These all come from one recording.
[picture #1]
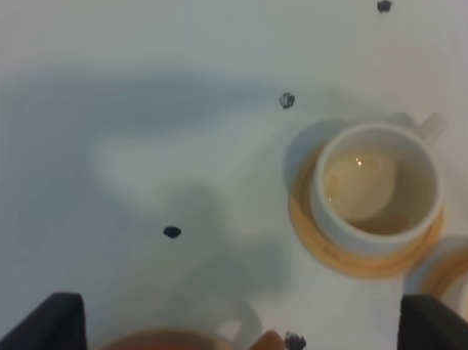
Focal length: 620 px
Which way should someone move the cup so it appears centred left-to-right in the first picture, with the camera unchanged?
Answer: left
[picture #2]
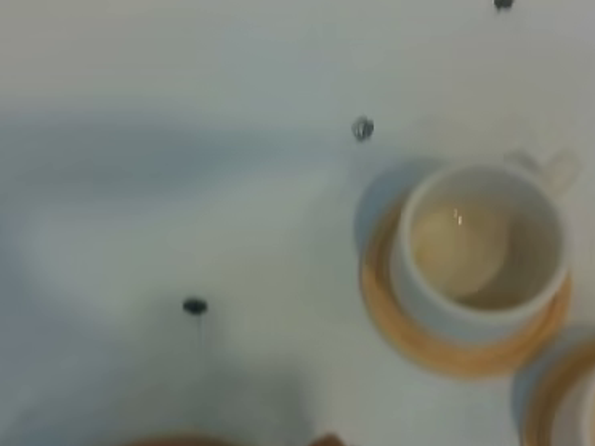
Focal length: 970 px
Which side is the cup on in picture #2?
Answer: right
